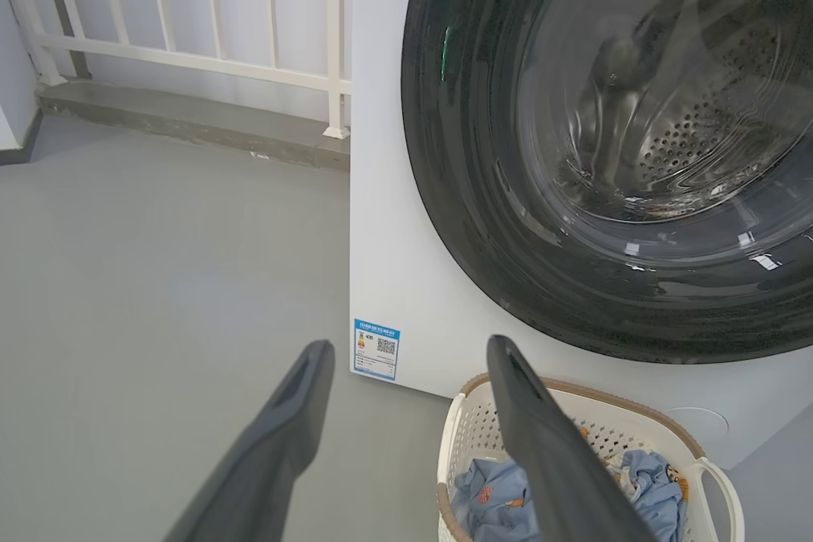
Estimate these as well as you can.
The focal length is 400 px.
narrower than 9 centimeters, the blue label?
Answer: Yes
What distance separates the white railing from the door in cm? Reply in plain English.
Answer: The 3D distance between the white railing and the door comes to 110.8 centimeters.
